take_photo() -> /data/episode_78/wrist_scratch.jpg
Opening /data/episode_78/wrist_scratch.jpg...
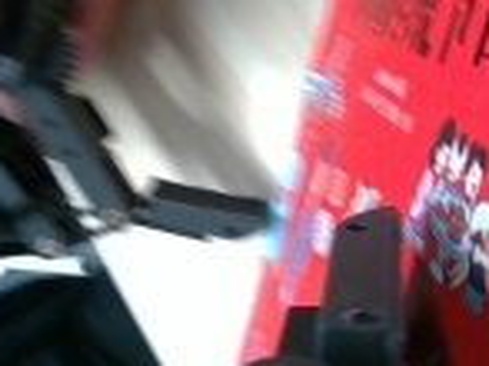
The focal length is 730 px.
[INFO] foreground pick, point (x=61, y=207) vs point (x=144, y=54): Point (x=61, y=207).
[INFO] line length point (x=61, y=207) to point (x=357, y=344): 18 centimetres.
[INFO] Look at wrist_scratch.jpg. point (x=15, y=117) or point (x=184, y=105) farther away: Point (x=184, y=105).
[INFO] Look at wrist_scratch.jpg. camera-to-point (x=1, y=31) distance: 21 centimetres.
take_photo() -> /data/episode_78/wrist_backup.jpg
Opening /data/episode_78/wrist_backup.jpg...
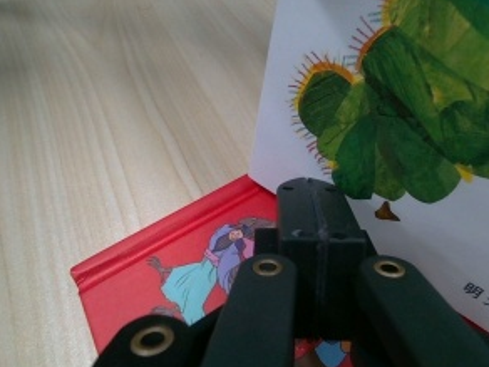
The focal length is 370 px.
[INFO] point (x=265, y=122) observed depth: 10 centimetres.
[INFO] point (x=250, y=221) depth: 12 centimetres.
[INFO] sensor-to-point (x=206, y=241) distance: 12 centimetres.
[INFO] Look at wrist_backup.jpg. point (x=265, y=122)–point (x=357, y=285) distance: 5 centimetres.
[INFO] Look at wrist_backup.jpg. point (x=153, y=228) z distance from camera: 12 centimetres.
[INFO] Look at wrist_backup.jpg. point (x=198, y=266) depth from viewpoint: 11 centimetres.
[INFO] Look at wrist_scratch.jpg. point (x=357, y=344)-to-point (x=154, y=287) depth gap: 22 centimetres.
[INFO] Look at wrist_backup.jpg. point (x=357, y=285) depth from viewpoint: 7 centimetres.
